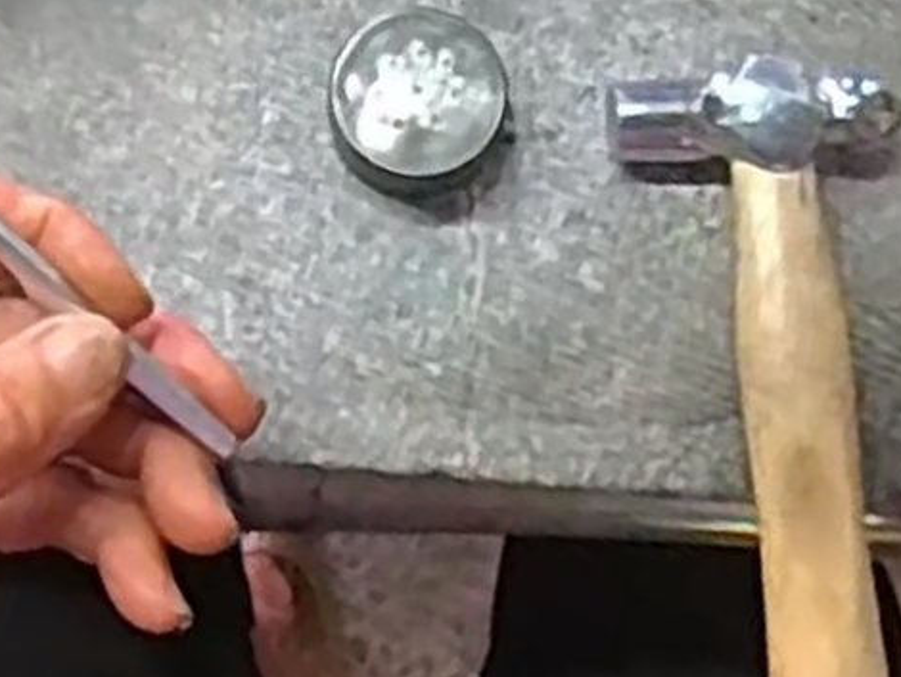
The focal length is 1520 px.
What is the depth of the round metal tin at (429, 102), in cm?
33.6
